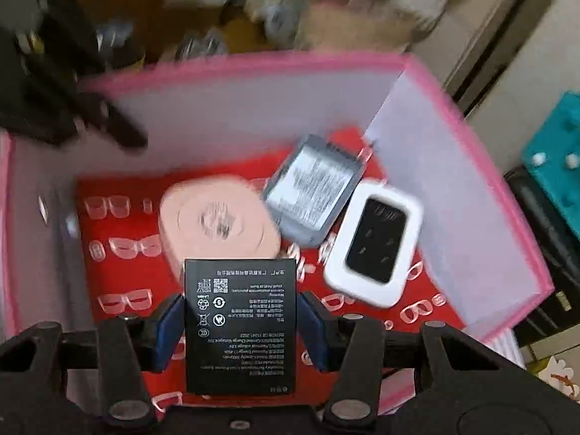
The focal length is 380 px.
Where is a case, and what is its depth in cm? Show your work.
Pixel: (215, 220)
Edges: (160, 237), (267, 209)
Size in pixels = √((267 − 160)² + (237 − 209)²) = 111 px
Physical size ≈ 7.5 cm
Distance from the camera = focal length × physical size / size in pixels = 380 × 7.5 / 111 = 25.7 cm
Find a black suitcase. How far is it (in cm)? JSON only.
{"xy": [556, 261], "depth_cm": 53.5}
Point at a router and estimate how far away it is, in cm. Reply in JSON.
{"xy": [373, 243], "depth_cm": 26.6}
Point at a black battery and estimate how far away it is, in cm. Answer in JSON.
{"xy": [239, 311], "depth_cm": 13.3}
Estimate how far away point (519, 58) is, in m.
0.66
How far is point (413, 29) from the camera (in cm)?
95.5
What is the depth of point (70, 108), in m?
0.17
